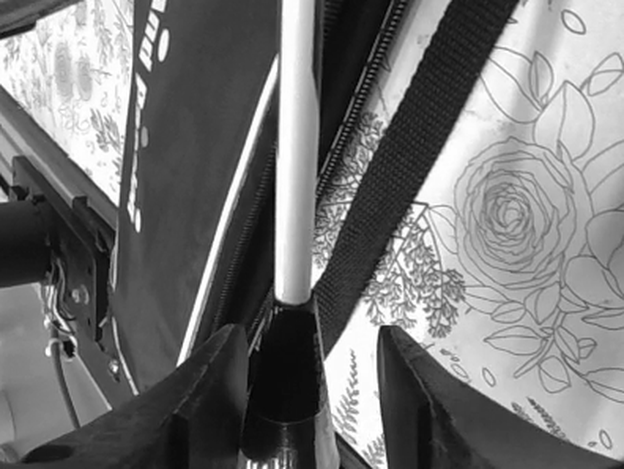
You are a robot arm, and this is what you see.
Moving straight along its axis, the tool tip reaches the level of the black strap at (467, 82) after 59 millimetres.
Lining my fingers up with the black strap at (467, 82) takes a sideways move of 42 millimetres to the right.
